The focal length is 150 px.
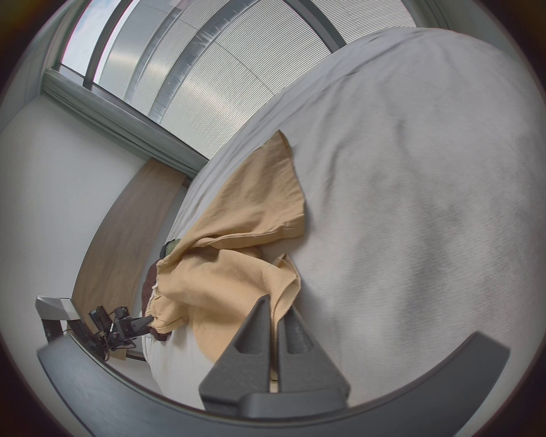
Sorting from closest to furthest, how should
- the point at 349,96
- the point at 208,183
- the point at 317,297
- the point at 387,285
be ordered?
1. the point at 387,285
2. the point at 317,297
3. the point at 349,96
4. the point at 208,183

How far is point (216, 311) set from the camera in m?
0.15

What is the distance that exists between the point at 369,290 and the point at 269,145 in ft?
0.90

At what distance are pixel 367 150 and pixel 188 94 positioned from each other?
132.6 cm

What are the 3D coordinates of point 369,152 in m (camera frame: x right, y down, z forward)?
(0.108, -0.074, 0.137)

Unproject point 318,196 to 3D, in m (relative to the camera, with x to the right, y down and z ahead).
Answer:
(0.054, -0.026, 0.165)

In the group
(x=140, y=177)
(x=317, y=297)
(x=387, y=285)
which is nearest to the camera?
(x=387, y=285)

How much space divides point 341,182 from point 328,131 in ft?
0.38

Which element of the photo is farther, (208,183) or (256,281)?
(208,183)

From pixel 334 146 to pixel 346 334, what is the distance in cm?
21.1

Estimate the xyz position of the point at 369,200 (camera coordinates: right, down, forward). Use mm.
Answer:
(89, -17, 119)

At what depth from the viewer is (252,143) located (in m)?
0.46

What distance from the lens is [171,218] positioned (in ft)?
3.33

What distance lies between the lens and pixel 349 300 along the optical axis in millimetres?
97

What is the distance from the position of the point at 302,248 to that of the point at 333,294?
56 millimetres

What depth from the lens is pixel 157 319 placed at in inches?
8.68

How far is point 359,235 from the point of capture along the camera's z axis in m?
0.12

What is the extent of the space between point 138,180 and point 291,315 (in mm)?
1427

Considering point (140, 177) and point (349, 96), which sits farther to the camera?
point (140, 177)

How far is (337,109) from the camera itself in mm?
219

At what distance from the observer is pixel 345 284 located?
105 mm

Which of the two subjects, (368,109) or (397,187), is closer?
(397,187)

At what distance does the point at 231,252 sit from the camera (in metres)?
0.16
